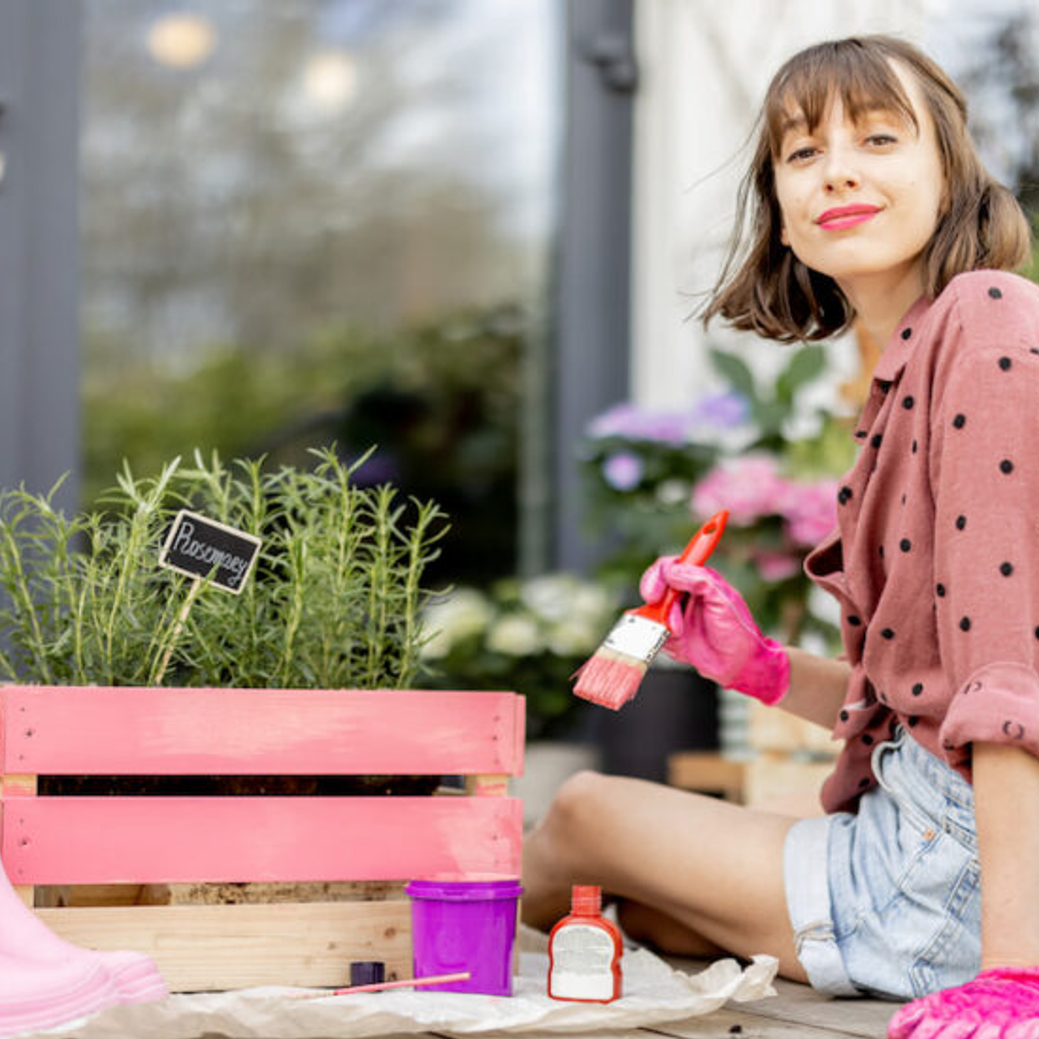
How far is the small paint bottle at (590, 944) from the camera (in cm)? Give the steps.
Endpoints: (587, 885), (583, 1003)
True span ≈ 9.9 cm
Apparent span = √((587 − 583)² + (1003 − 885)²) = 118 px
Focal length ≈ 1890 px
Distance = focal length × true span / apparent span = 1890 × 9.9 / 118 = 158.6 cm
